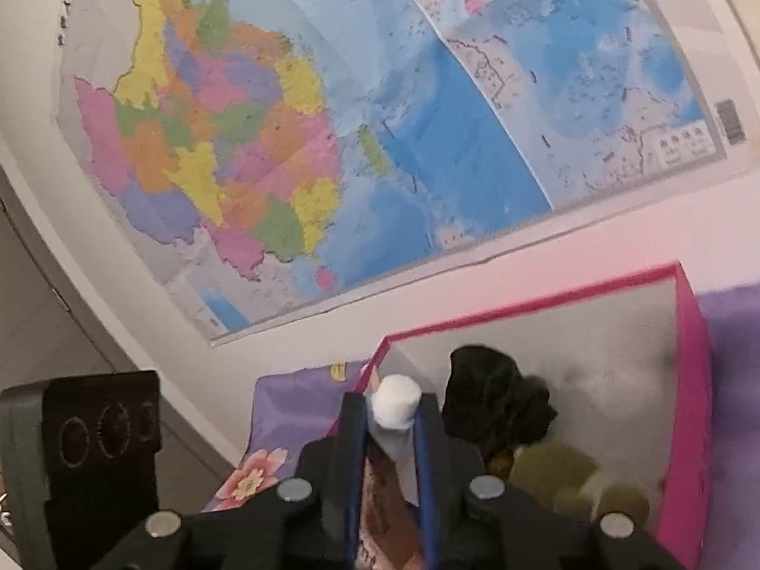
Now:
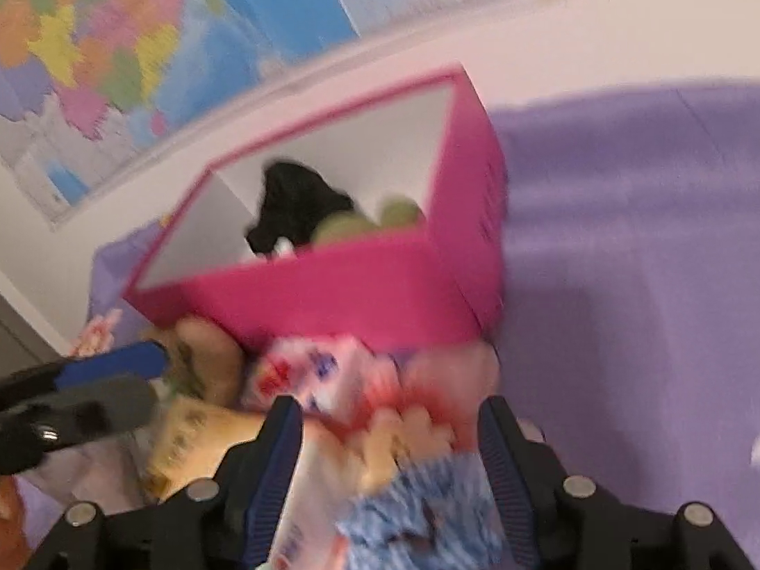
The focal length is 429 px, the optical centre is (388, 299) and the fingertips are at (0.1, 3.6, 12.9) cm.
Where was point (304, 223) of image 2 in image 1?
[501, 416]
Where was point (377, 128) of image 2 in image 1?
[580, 321]
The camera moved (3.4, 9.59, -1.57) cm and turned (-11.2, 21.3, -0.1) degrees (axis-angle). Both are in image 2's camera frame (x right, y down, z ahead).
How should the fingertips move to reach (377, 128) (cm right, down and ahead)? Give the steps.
Same point in image 1: (580, 321)
Lens distortion: too large to triangulate
Depth ≈ 33.1 cm
Right of the camera ≈ -0.9 cm
Down from the camera ≈ -14.0 cm
From the fingertips = (right, down, depth) − fingertips = (-0.9, -14.0, 33.1) − (0.1, 3.6, 12.9) = (-1.0, -17.6, 20.2) cm
Between the fingers? no
